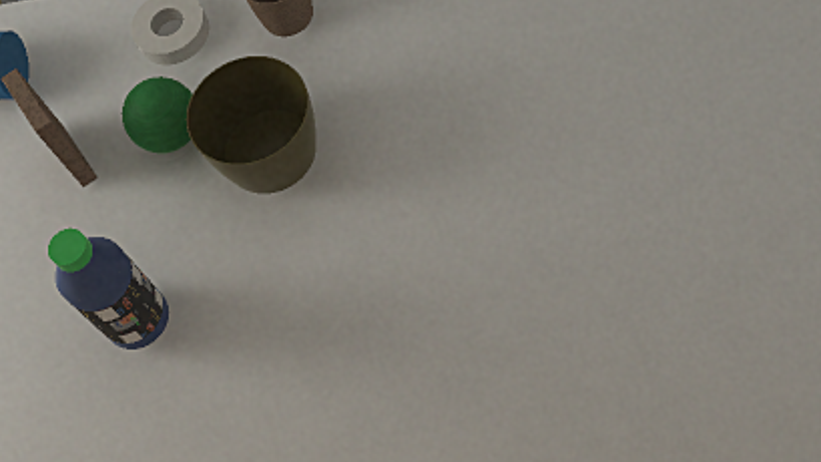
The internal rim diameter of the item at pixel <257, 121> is 4in.
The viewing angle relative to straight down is 28 degrees.
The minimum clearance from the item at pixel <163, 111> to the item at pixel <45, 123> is 2in.
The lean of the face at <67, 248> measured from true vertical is 90 degrees.
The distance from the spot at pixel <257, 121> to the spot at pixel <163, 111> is 4in.
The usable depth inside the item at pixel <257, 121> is 3in.
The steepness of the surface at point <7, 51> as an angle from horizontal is 89 degrees.
